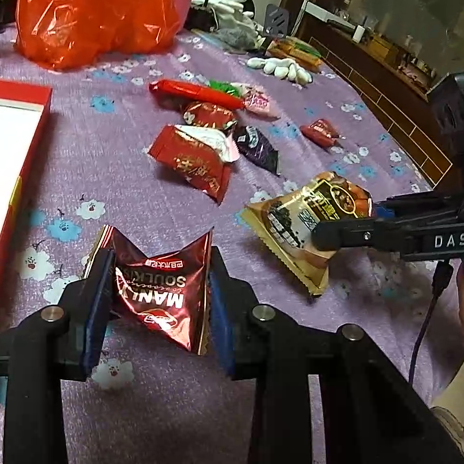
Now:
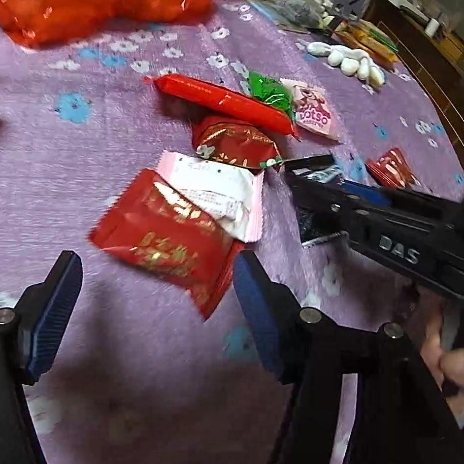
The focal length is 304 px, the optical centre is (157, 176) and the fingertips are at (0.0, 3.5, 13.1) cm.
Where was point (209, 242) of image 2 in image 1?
[213, 157]
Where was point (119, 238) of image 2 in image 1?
[164, 155]
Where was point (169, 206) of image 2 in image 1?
[186, 141]
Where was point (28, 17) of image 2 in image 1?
[56, 48]
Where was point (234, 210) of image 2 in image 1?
[221, 145]
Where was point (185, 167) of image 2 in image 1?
[185, 128]
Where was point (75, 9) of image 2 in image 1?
[87, 44]
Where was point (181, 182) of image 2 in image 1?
[188, 132]
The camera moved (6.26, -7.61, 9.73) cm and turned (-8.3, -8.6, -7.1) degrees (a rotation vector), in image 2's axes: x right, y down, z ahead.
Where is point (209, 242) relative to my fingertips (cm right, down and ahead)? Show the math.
Match in image 1: (213, 157)
Lens distortion: small
Without the rotation = (213, 157) rotated by (8.3, 8.6, 7.1) degrees = (268, 121)
Shift in y = 121 − 242 = -121 px
Pixels from centre = 121 − 176 = -55 px
Depth = (focal length × move down − pixels from centre × move ahead) / shift = (304 × (-7.61) − (-55) × 9.73) / (-121) = (-2313.44 − (-535.15)) / (-121) = -1778.29 / (-121) = 14.7 cm
Right of the camera = (x − centre x) × depth / focal length = (209 − 157) × 14.7 / 304 = 2.5 cm
Down from the camera = (y − centre y) × depth / focal length = (242 − 176) × 14.7 / 304 = 3.2 cm
From the fingertips = (right, down, depth) − fingertips = (2.5, 3.2, 14.7) − (0.0, 3.5, 13.1) = (2.5, -0.3, 1.6) cm
Between the fingers? no
